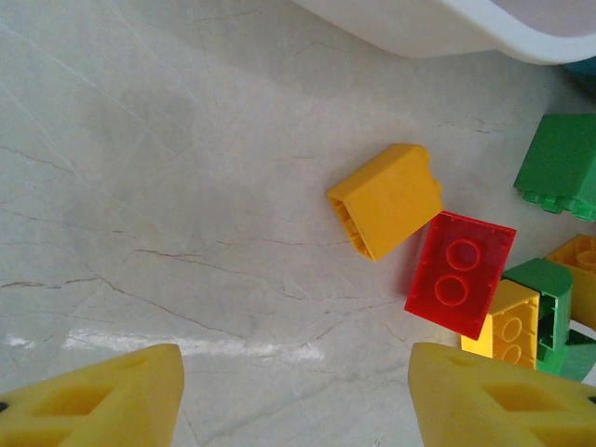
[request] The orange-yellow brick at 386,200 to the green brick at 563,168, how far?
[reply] around 9.2 centimetres
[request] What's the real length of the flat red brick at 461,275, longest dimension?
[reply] around 4.7 centimetres
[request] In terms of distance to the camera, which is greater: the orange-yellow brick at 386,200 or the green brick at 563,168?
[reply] the green brick
